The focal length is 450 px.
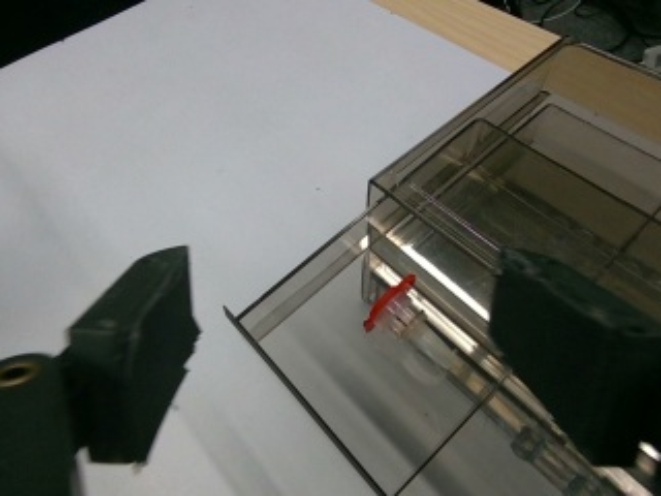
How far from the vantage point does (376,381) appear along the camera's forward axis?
0.231 metres

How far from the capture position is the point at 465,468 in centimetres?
20.8

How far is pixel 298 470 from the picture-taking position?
0.685 ft

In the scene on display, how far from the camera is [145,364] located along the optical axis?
2.72 inches

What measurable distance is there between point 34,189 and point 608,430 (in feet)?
1.185

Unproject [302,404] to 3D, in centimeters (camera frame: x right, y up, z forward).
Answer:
(-1.4, -7.8, 22.4)

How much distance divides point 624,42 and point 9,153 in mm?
1611

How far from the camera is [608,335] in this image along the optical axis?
7.0cm

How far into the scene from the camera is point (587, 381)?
74mm

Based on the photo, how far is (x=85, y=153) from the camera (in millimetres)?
330

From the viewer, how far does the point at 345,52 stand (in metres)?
0.385

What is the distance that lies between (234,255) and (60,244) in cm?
11.9

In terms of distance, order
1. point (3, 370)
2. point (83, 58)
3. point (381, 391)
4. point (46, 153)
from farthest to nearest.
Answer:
point (83, 58), point (46, 153), point (381, 391), point (3, 370)

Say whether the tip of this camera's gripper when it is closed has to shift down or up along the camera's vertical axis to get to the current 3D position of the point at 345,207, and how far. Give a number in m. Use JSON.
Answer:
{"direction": "up", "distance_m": 0.033}

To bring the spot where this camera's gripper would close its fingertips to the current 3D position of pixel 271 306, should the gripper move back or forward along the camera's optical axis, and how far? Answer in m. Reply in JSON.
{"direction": "forward", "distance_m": 0.049}

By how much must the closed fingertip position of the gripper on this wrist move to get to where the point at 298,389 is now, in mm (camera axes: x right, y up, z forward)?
(-18, -66, 116)

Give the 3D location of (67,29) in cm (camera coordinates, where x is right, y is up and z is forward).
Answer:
(-27.9, 23.1, 45.5)

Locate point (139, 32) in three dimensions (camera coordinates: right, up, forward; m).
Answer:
(-0.184, 0.208, 0.418)

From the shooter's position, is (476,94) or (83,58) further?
(83,58)

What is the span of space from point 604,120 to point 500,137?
4.6 centimetres

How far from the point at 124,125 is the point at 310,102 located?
0.149m

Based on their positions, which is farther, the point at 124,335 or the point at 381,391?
the point at 381,391

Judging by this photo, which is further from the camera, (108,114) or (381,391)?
(108,114)

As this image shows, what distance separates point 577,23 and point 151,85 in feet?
4.930

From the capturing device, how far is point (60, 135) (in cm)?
34.3

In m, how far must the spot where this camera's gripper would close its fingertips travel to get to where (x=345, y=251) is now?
0.062

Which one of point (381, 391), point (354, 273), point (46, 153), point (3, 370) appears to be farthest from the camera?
point (46, 153)
